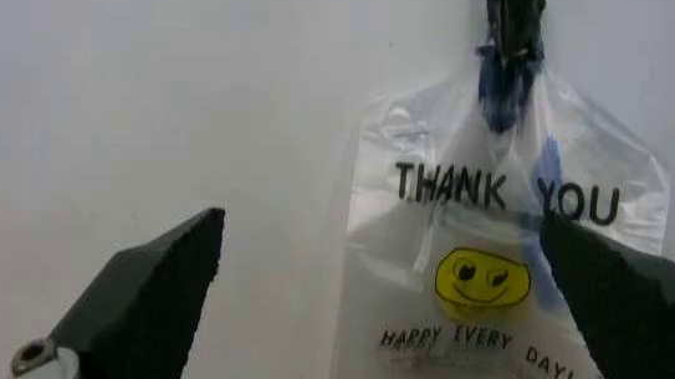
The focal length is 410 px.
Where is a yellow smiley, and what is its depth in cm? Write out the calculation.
Location: (475, 281)
Edge pixels: (435, 285), (530, 285)
Size in the image = 530 - 435 = 95 px
Real size ≈ 10.1 cm
Distance from the camera = focal length × real size / size in the image = 410 × 10.1 / 95 = 43.6 cm
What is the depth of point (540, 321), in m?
0.425
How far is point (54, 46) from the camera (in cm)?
39.0
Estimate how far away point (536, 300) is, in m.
0.424
